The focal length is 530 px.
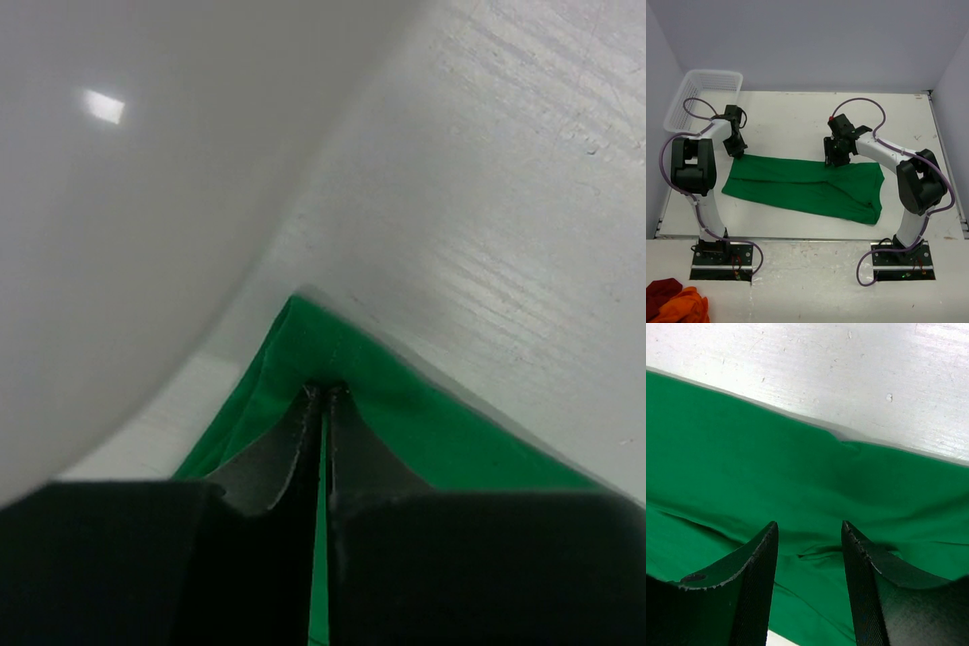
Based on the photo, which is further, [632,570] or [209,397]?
[209,397]

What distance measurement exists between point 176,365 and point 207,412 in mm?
19

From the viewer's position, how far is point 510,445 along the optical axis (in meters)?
0.158

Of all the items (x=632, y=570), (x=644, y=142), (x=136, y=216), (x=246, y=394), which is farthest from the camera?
(x=246, y=394)

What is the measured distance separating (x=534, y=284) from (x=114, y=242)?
0.108 metres

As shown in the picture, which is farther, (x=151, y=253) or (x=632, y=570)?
(x=151, y=253)

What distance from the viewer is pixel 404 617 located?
3.6 cm

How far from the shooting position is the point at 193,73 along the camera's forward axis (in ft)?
0.374

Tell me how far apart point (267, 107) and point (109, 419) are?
0.110 m

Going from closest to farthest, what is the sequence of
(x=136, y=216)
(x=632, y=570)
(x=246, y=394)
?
(x=632, y=570) → (x=136, y=216) → (x=246, y=394)

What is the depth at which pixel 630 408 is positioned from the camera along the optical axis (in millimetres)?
146

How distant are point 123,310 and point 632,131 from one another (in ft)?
0.438

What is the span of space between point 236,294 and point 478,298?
64 mm

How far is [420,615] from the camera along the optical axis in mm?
36

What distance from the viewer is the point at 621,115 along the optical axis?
108mm

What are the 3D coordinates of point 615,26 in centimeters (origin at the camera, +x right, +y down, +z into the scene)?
(5.8, -5.8, 10.0)

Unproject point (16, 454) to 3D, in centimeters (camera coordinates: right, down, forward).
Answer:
(-10.5, 4.5, 18.4)

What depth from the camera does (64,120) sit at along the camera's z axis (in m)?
0.122

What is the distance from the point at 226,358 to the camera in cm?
15.3

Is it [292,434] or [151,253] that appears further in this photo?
[151,253]

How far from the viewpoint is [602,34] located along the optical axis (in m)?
0.101

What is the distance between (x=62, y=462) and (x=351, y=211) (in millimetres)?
135

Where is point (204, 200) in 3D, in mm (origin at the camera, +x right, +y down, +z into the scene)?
(-28, -30, 128)
